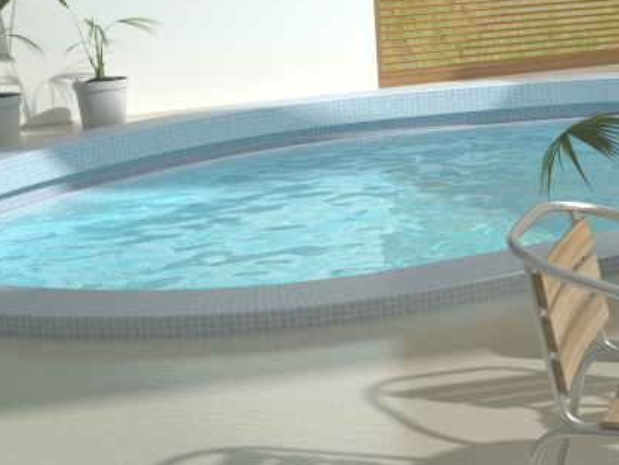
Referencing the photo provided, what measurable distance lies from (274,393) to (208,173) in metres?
5.49

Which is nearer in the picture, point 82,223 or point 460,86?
point 82,223

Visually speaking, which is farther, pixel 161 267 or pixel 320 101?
pixel 320 101

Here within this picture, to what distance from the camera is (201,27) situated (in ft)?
35.5

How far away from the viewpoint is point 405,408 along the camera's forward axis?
3905mm

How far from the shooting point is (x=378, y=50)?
456 inches

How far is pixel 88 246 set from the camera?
7498mm

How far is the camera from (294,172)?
9.34 m

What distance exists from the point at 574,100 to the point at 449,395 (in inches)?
288

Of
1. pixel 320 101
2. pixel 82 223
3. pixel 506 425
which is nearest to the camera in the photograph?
pixel 506 425

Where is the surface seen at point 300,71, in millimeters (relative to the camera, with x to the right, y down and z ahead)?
(-71, -1347, 11185)

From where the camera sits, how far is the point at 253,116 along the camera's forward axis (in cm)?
1020

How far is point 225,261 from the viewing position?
6.93 metres

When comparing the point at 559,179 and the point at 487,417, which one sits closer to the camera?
the point at 487,417

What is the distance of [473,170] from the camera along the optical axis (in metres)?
8.96

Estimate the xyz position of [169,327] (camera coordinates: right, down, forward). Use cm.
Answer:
(-48, 33, 478)

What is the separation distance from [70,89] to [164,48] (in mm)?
807

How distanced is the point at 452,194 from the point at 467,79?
3.93 meters

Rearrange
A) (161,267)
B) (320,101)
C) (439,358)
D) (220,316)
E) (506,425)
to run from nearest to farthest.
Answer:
(506,425), (439,358), (220,316), (161,267), (320,101)

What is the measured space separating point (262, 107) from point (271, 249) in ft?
10.8

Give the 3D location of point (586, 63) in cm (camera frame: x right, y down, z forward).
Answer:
(260, -159, 1235)

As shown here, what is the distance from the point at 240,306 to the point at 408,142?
5.68m

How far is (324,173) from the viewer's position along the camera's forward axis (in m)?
9.21
